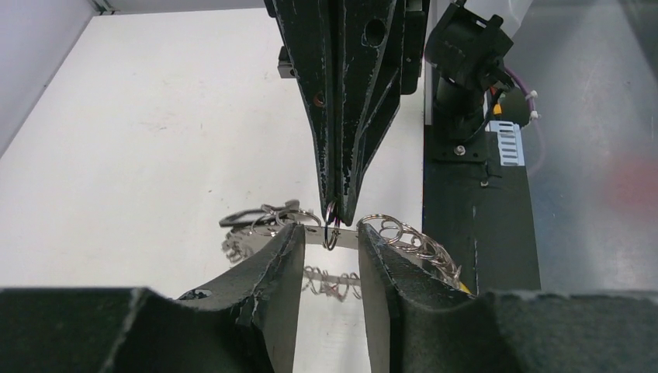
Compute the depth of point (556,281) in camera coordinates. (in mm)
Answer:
367 mm
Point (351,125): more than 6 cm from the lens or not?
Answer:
yes
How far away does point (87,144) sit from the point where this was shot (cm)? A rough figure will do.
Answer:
54 cm
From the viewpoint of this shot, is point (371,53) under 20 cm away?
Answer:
yes
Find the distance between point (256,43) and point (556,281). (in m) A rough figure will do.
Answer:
0.58 m
